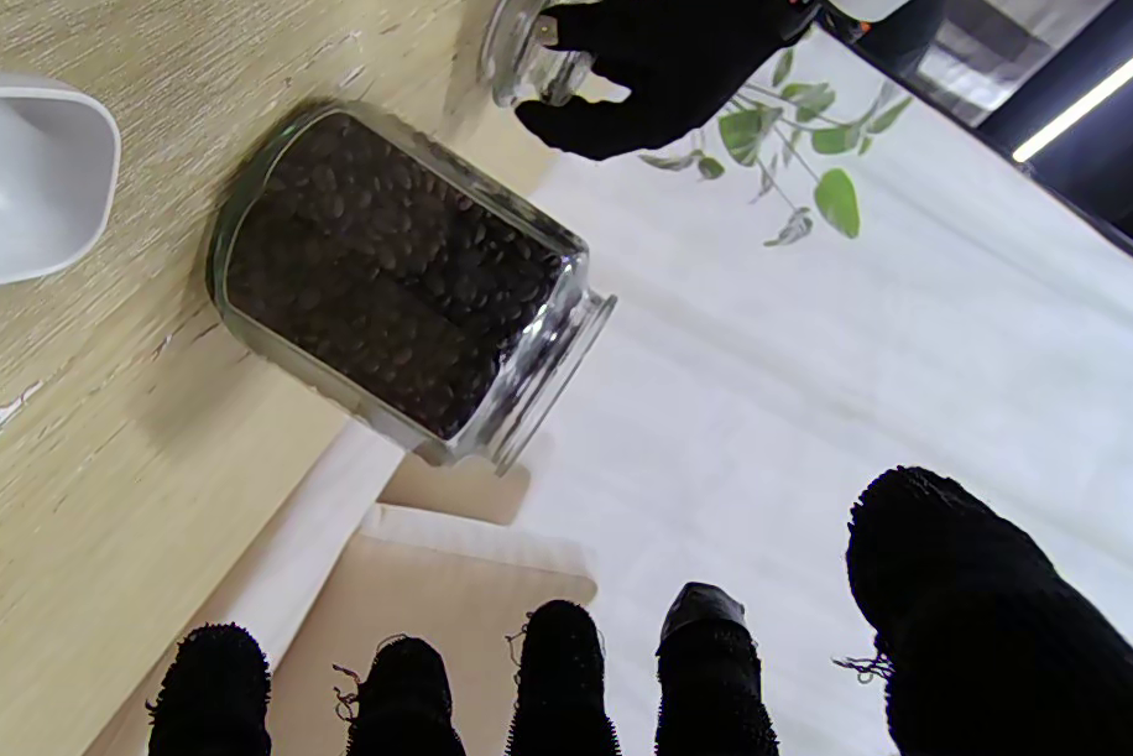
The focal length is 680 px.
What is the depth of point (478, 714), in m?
0.545
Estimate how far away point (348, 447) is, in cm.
62.1
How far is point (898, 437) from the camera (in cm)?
77.3
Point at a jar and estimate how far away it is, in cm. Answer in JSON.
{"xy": [397, 280], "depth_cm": 25.0}
